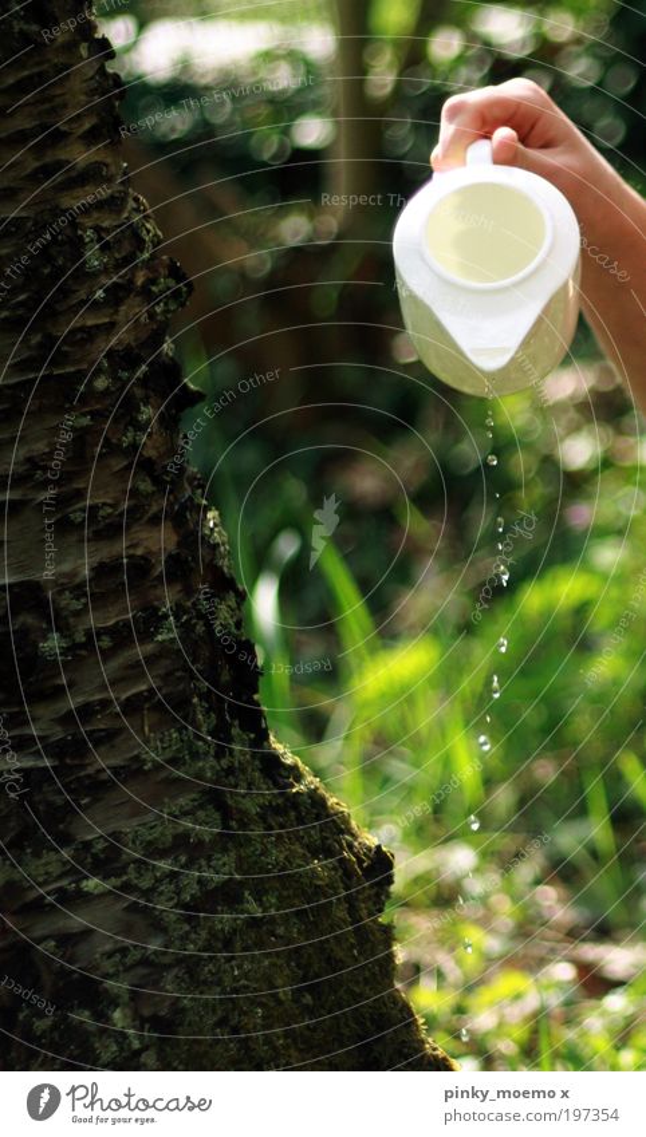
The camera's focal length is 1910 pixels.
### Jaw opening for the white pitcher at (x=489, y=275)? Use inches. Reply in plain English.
The white pitcher at (x=489, y=275) has a width of 4.5 in.

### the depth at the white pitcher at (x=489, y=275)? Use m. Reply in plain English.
The white pitcher at (x=489, y=275) lies at roughly 1.249 m from the camera.

